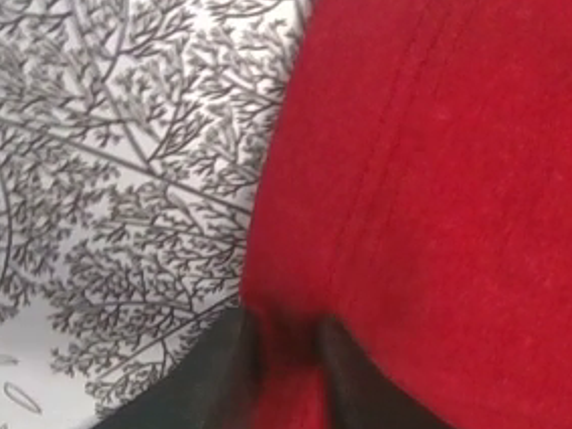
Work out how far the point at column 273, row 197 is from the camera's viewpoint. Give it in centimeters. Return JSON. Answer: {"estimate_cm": 13.9}
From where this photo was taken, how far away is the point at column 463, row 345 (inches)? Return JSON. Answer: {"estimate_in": 6.1}
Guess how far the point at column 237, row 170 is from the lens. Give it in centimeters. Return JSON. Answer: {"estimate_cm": 13.6}
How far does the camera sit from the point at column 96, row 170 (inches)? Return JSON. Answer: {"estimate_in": 5.3}
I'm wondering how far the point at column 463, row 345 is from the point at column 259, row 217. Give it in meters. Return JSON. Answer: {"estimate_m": 0.049}
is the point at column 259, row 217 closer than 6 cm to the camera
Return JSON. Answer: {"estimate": false}
